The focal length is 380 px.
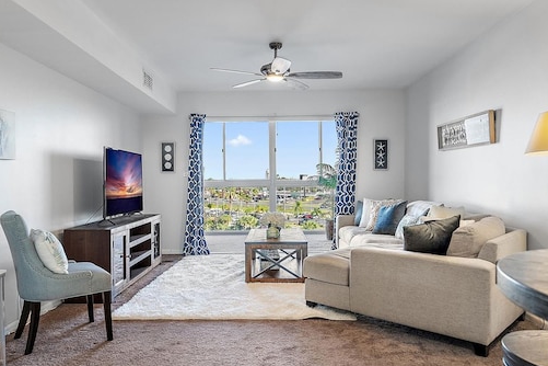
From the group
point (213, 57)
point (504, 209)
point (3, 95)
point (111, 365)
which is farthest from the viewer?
point (213, 57)

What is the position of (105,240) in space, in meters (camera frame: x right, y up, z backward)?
(-1.63, -0.55, -3.60)

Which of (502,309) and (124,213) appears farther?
(124,213)

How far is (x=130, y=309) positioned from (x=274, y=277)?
1.60 m

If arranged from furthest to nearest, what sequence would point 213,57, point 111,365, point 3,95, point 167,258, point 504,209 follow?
point 167,258 → point 213,57 → point 504,209 → point 3,95 → point 111,365

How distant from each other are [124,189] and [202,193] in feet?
5.80

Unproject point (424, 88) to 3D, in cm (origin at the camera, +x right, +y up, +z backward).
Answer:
(208, 131, -535)

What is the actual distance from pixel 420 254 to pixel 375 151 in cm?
350

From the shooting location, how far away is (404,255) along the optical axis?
2.84m

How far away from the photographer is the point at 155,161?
612cm

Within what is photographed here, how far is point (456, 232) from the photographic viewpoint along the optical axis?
285cm

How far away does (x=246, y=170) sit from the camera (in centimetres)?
632

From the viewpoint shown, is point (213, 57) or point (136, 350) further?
point (213, 57)

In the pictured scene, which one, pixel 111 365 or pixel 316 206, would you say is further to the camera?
pixel 316 206

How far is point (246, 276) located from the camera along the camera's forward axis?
13.8 ft

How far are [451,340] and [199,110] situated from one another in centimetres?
478

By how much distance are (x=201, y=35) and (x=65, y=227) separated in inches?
92.7

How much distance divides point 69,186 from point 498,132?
14.0 feet

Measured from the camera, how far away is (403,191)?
6125 millimetres

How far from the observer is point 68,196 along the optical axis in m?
3.84

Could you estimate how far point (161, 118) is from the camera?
241 inches

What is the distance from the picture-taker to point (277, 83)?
5.53 metres

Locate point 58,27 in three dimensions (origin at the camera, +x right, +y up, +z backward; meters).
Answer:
(-1.54, 1.11, -2.68)
